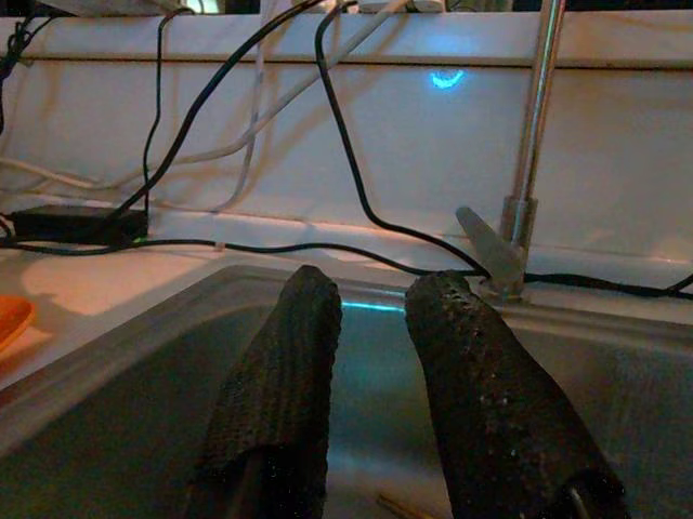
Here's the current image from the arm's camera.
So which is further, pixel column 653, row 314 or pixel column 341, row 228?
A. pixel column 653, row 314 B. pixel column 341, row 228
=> B
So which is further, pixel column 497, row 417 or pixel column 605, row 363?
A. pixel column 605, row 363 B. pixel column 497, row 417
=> A
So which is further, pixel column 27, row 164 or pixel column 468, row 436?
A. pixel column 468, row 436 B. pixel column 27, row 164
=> B
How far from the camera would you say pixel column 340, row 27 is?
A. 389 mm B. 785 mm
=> A
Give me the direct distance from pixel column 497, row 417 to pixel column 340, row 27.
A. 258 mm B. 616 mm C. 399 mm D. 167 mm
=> C
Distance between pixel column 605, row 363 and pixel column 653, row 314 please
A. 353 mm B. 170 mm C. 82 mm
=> C
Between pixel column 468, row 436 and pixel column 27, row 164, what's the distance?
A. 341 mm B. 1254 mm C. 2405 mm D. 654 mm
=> D
